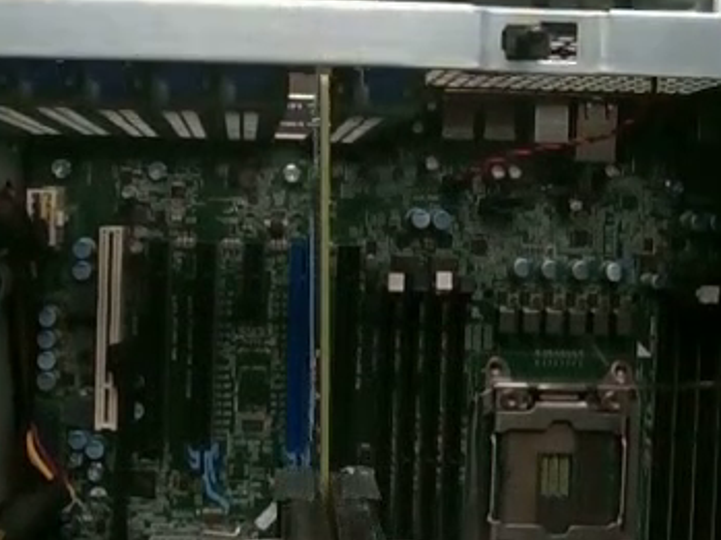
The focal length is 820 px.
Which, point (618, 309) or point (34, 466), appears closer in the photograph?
point (34, 466)

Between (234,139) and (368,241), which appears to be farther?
(368,241)

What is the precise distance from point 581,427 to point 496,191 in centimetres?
11.0

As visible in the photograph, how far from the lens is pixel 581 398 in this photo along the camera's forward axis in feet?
1.229

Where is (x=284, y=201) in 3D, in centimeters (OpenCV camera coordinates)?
(-3.4, -3.0, 35.6)

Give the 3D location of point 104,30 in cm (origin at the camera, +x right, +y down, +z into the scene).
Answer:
(-6.4, -6.0, 19.6)

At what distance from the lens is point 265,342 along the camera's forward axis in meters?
0.358

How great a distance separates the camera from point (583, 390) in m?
0.373

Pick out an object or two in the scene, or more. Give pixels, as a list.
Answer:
- ram (327, 265)

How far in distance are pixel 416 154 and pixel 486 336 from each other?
8.6cm

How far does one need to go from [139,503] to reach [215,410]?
0.053 metres

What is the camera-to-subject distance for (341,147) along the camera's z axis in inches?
14.07

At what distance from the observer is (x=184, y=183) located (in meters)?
0.349

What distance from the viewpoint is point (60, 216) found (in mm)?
323

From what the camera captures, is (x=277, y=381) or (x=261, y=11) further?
(x=277, y=381)

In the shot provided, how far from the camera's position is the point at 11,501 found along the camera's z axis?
0.286m

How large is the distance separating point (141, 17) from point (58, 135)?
162 millimetres

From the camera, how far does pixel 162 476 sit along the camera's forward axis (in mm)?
354
